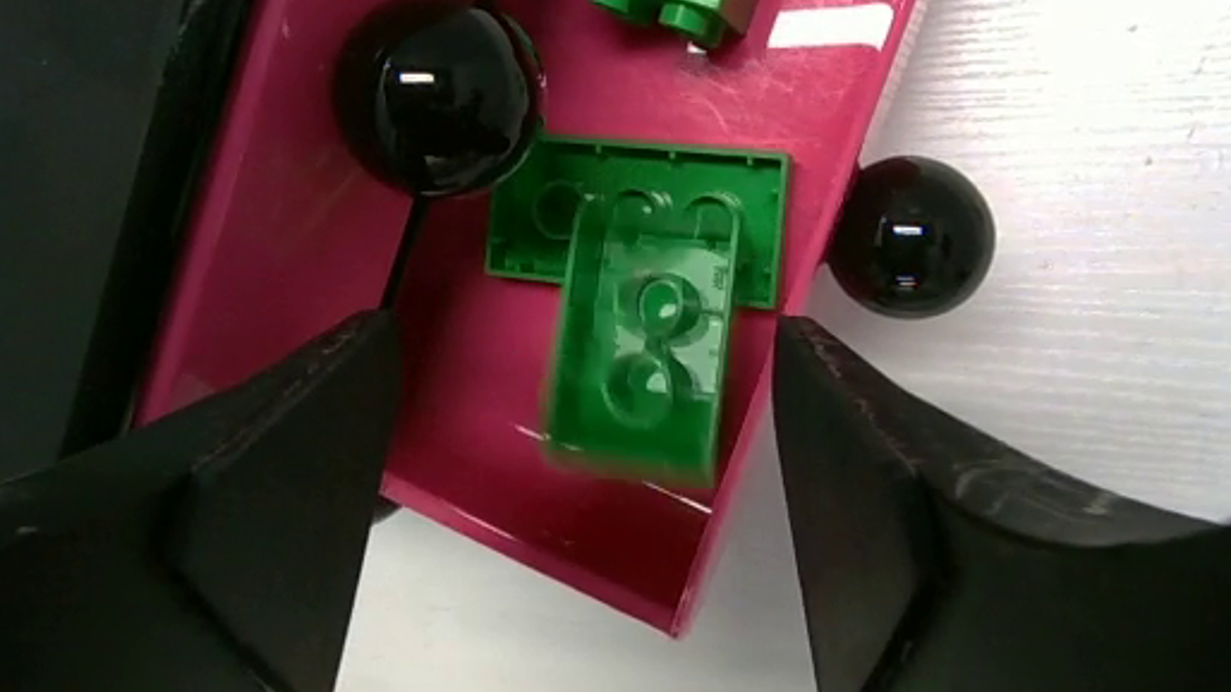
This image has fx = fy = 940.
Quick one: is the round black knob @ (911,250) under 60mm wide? yes
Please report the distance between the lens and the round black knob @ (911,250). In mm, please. That's 164mm.
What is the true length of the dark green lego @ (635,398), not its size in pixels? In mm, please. It measures roughly 57mm.
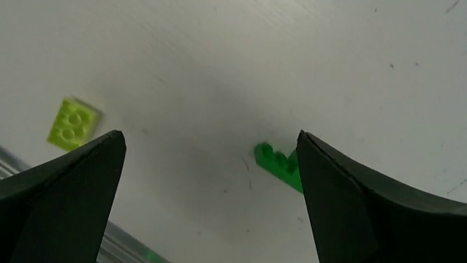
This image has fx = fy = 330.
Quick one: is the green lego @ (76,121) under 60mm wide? yes
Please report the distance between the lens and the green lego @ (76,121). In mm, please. That's 291mm.
